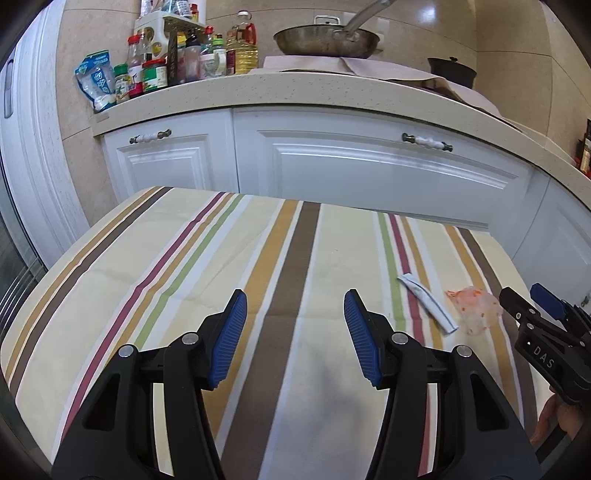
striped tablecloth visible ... Y
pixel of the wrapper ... (477, 310)
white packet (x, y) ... (429, 303)
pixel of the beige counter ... (296, 89)
